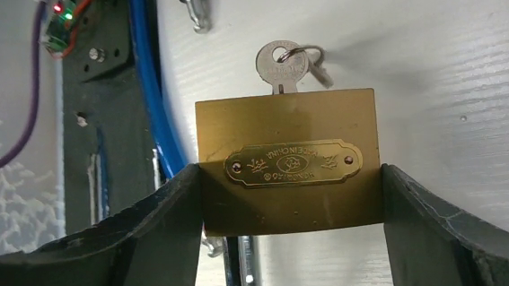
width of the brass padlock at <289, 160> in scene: 6.5 centimetres
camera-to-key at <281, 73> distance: 14.7 centimetres
